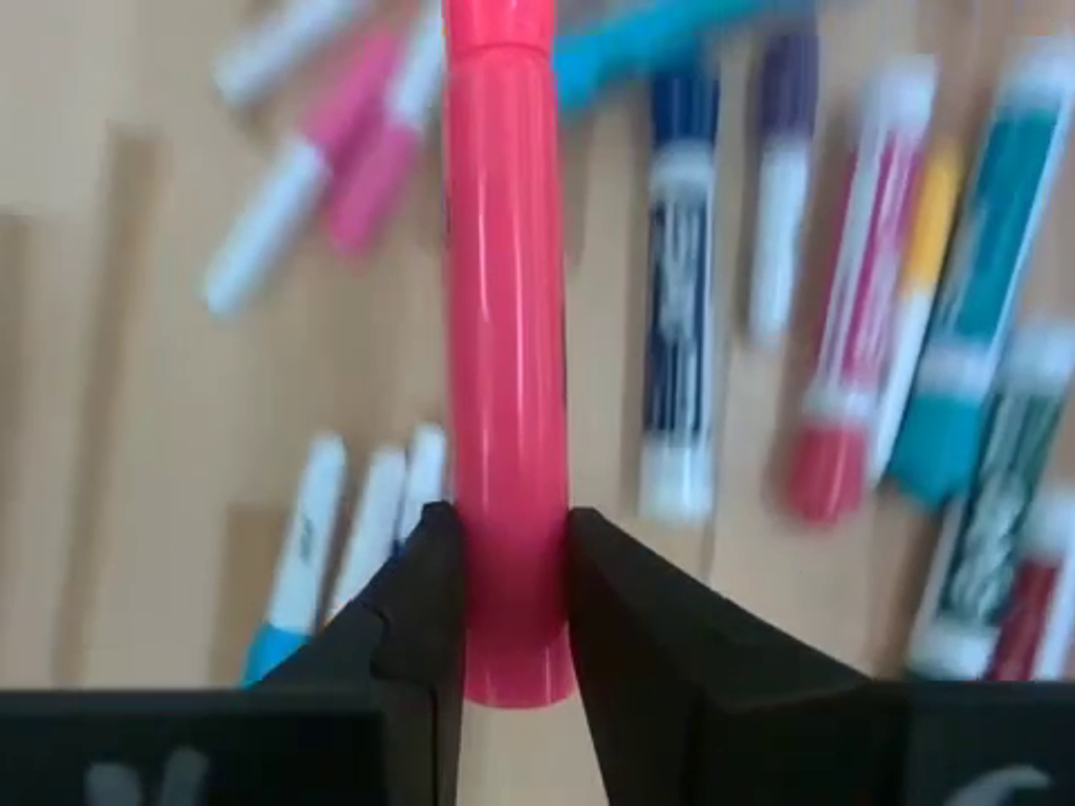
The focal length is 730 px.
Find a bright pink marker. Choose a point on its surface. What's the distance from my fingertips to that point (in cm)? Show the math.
Where the fingertips would meet: at (514, 531), depth ≈ 10.9 cm
Bright pink marker: at (507, 336), depth ≈ 10.1 cm
Forward = object depth - fingertip depth = 10.1 - 10.9 = -0.8 cm
Right of the fingertips ≈ -0.2 cm
Down from the fingertips ≈ -2.8 cm
Total distance = sqrt(forward^2 + right^2 + down^2) = sqrt((-0.8)^2 + (-0.2)^2 + (-2.8)^2) = 2.9 cm
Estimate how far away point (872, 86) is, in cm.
19.0
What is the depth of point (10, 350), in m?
0.200
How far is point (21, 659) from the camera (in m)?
0.197
